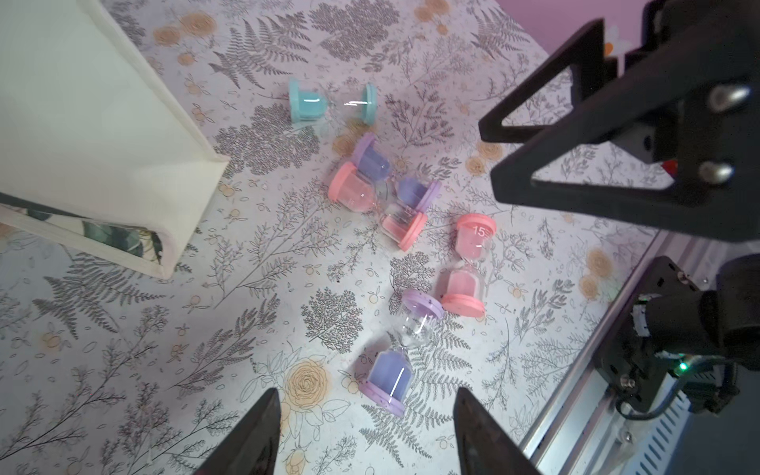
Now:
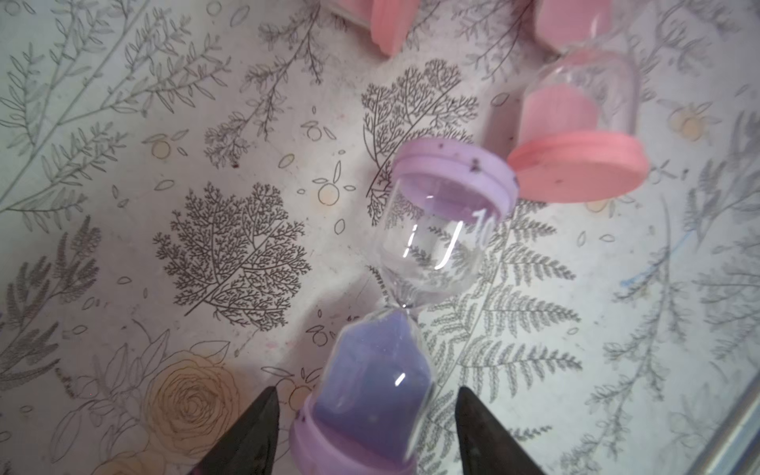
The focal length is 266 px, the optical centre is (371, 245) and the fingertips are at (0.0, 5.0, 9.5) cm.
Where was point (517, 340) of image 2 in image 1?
[446, 373]
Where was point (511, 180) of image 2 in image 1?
[441, 307]
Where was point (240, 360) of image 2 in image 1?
[329, 365]
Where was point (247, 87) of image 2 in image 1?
[346, 251]
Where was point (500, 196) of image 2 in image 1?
[437, 312]
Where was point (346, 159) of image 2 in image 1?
[382, 285]
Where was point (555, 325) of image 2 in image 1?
[462, 368]
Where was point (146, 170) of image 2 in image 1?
[302, 278]
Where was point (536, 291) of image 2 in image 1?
[454, 352]
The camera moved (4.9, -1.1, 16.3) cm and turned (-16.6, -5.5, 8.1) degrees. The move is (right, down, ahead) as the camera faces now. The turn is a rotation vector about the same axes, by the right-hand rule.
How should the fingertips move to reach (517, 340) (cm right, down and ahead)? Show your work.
In image 1: (446, 373)
Lens distortion: small, but non-square pixels can throw off triangulation
Estimated depth: about 11.3 cm
Right of the camera: about 6.3 cm
Down from the camera: about 3.8 cm
From the fingertips = (right, down, depth) - fingertips = (6.3, 3.8, 11.3) - (0.0, 5.0, 9.5) = (6.3, -1.2, 1.8) cm
Between the fingers? no
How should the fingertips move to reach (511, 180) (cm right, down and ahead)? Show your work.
In image 1: (441, 307)
Lens distortion: small
Without the rotation = (441, 307) rotated by (16.6, 5.5, -8.1) degrees = (470, 217)
Disparity in x = 470 - 511 = -41 px
Pixels from centre = 470 - 371 = 99 px
Depth = (focal length * move right - pixels from centre * move ahead) / disparity = (266 * 4.9 - 99 * 16.3) / (-41) = (1303.4 - 1613.7) / (-41) = -310.3 / (-41) = 7.6 cm
Right of the camera = (x - centre x) * depth / focal length = (511 - 371) * 7.6 / 266 = 4.0 cm
Down from the camera = (y - centre y) * depth / focal length = (180 - 245) * 7.6 / 266 = -1.9 cm
From the fingertips = (right, down, depth) - fingertips = (4.0, -1.9, 7.6) - (0.0, 5.0, 9.5) = (4.0, -6.9, -1.9) cm
Between the fingers? no
